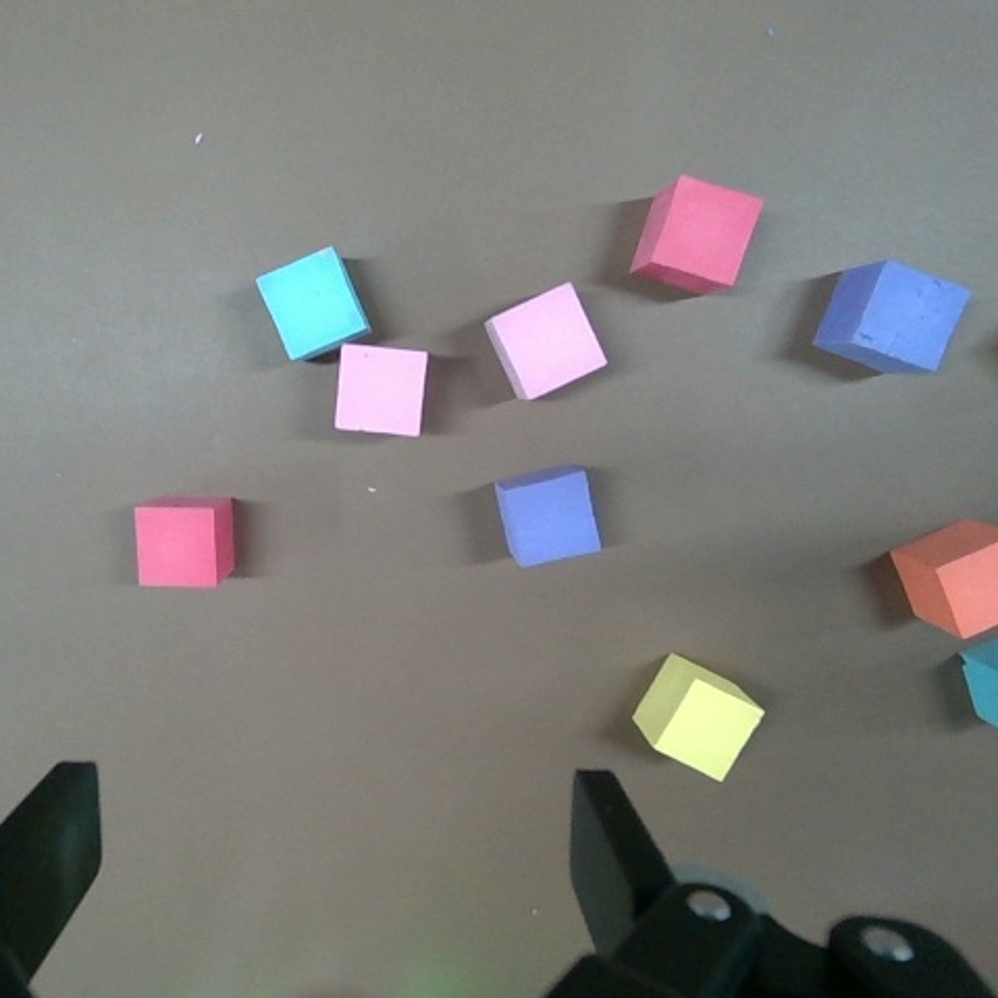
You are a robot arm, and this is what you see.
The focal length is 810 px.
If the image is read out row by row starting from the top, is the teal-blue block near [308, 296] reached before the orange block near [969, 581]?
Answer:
Yes
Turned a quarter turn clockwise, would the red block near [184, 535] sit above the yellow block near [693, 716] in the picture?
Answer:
Yes
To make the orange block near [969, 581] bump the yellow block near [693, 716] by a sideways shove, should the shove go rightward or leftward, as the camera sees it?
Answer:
Leftward
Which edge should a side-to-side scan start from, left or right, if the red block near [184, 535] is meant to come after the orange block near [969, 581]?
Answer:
Right
